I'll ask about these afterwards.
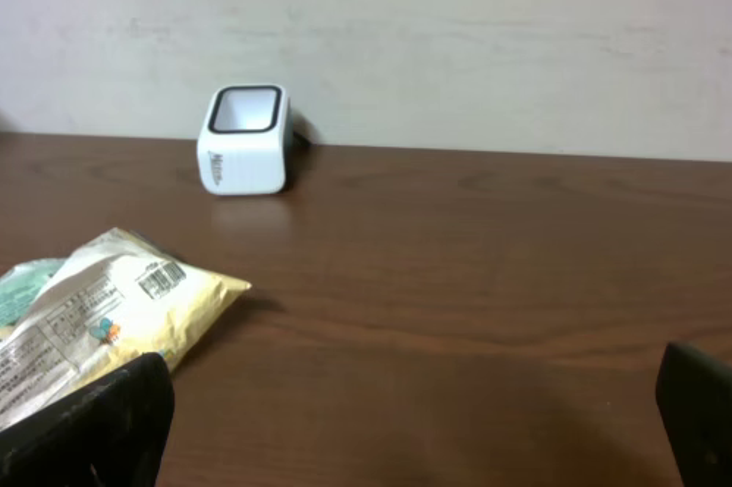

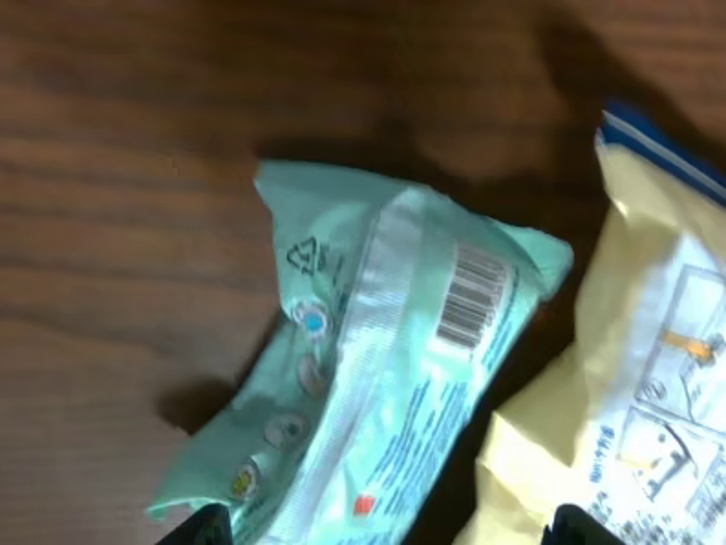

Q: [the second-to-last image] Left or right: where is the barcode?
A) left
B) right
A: A
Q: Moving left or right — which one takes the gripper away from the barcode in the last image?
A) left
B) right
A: A
